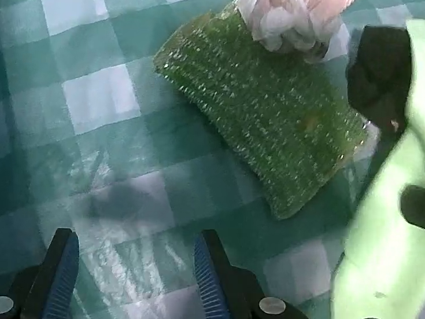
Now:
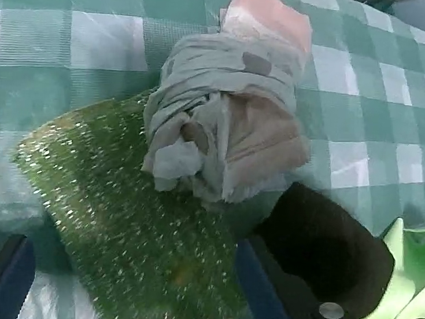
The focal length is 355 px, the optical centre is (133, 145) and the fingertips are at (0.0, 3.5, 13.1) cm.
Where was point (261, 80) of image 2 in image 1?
out of view
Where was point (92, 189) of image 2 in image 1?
[221, 72]
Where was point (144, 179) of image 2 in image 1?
[254, 58]
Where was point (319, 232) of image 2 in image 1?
[398, 44]
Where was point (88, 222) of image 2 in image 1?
[227, 97]
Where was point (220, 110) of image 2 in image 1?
out of view
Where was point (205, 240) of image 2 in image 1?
[316, 90]
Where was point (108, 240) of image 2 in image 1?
[247, 107]
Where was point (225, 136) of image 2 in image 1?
out of view
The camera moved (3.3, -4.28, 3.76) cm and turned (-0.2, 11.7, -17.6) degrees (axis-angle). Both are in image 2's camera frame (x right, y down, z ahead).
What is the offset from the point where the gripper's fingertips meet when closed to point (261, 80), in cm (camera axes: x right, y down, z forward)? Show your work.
Match in image 1: out of view, so can't triangulate
Estimated depth: about 11.9 cm
Right of the camera: about 4.5 cm
Down from the camera: about -2.3 cm
From the fingertips = (right, down, depth) - fingertips = (4.5, -2.3, 11.9) - (0.0, 3.5, 13.1) = (4.5, -5.8, -1.2) cm
Between the fingers? no
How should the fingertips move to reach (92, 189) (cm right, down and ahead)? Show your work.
Match in image 1: (221, 72)
Lens distortion: small
Without the rotation = (221, 72) rotated by (0.2, -11.7, 17.6) degrees = (165, 91)
Parallax in y = 91 - 189 = -98 px
Pixels from centre = 91 - 145 = -54 px
Depth = (focal length * move down - pixels from centre * move ahead) / parallax = (355 * (-4.28) - (-54) * 3.76) / (-98) = (-1519.4 - (-203.04)) / (-98) = -1316.36 / (-98) = 13.4 cm
Right of the camera = (x - centre x) * depth / focal length = (92 - 133) * 13.4 / 355 = -1.5 cm
Down from the camera = (y - centre y) * depth / focal length = (189 - 145) * 13.4 / 355 = 1.7 cm
From the fingertips = (right, down, depth) - fingertips = (-1.5, 1.7, 13.4) - (0.0, 3.5, 13.1) = (-1.5, -1.8, 0.3) cm
Between the fingers? maybe
